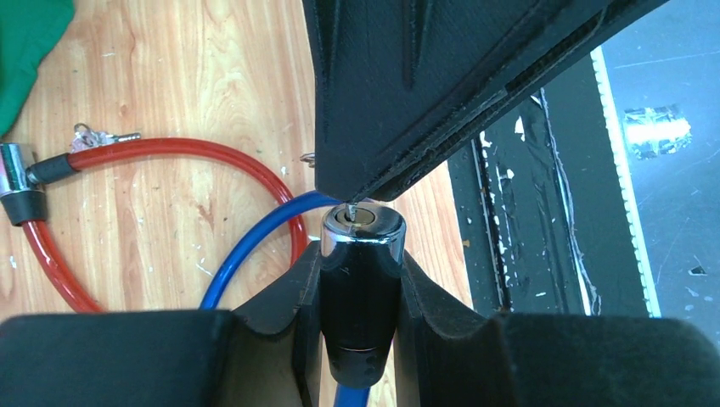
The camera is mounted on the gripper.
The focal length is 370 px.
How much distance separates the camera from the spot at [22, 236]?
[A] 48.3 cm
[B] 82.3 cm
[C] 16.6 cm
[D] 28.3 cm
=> D
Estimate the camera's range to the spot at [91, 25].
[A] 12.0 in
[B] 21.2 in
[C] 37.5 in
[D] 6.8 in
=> A
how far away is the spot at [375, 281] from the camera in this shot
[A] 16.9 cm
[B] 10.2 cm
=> B
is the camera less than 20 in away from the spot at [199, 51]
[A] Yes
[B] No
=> A
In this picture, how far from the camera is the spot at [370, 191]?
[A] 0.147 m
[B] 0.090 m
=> B
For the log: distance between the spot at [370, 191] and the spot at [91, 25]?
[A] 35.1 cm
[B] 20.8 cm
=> A
